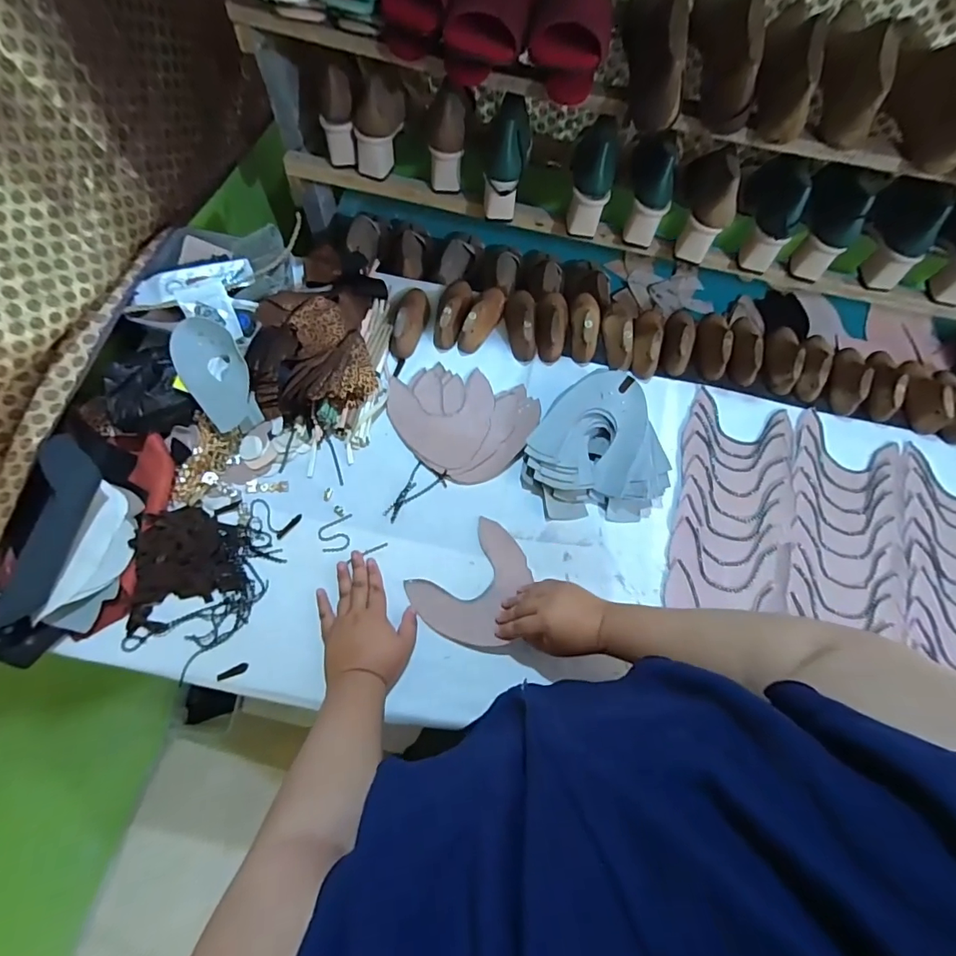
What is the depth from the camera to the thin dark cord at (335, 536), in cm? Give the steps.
Edge pixels: (339, 515), (339, 552)
True size across the line of sight ≈ 5.2 cm
Size in pixels = 552 − 515 = 37 px
Focal length ≈ 480 px
Distance = focal length × true size ÷ size in pixels = 480 × 5.2 ÷ 37 = 67.5 cm
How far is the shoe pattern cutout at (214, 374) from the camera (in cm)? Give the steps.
Edge pixels: (184, 319), (242, 425)
True size across the line of sight ≈ 17.1 cm
Size in pixels = √((242 − 184)² + (425 − 319)²) = 121 px
Distance = focal length × true size ÷ size in pixels = 480 × 17.1 ÷ 121 = 67.8 cm
